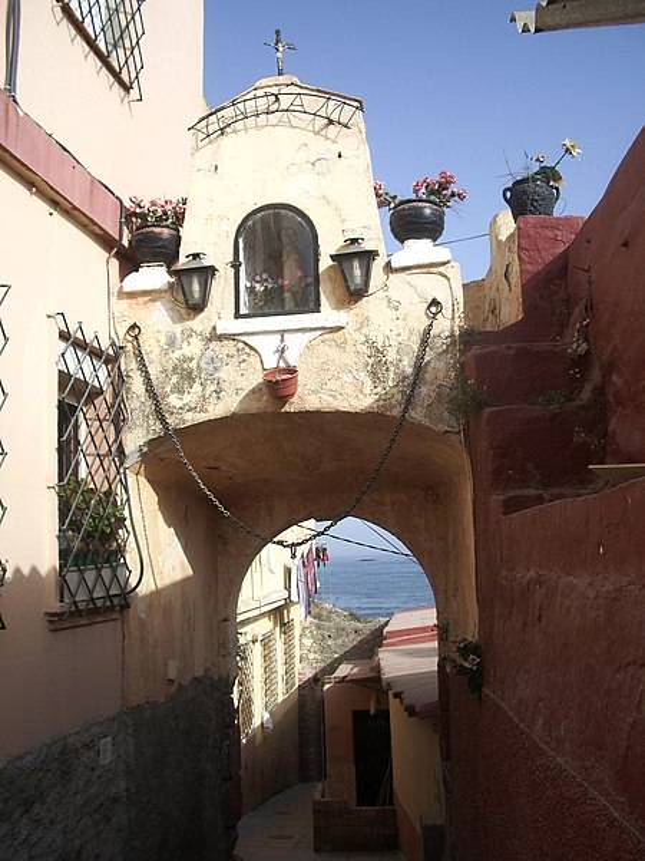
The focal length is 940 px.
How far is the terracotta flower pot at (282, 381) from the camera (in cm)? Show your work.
Edge pixels: (263, 381), (298, 381)
Actual size ≈ 26.1 cm
Size in pixels = 298 − 263 = 35 px
Distance = focal length × actual size ÷ size in pixels = 940 × 26.1 ÷ 35 = 701.0 cm
